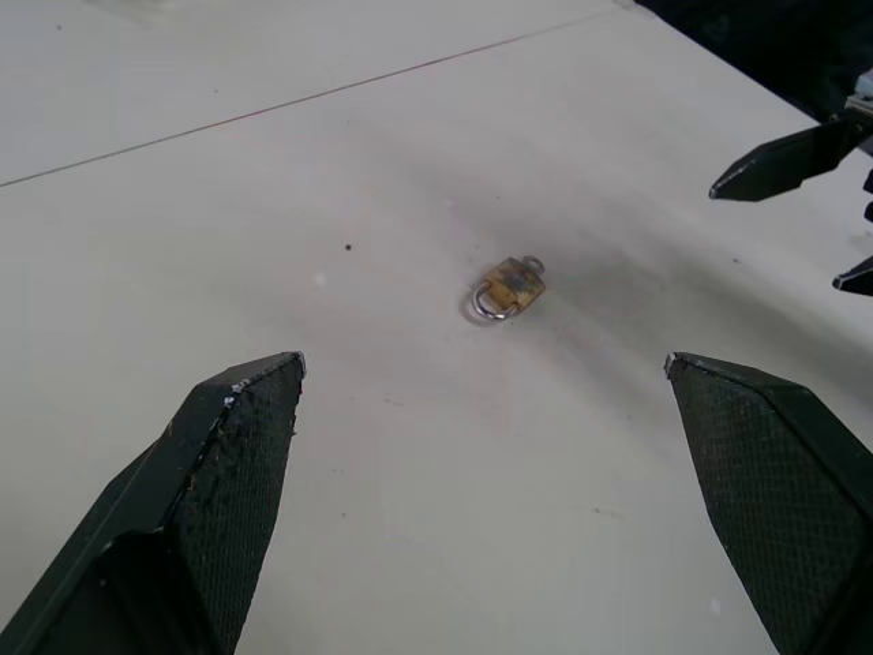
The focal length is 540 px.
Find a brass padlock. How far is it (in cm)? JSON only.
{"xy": [510, 285], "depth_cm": 24.1}
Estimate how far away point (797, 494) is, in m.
0.066
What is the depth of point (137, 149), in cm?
21.5
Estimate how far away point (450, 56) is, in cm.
36.6
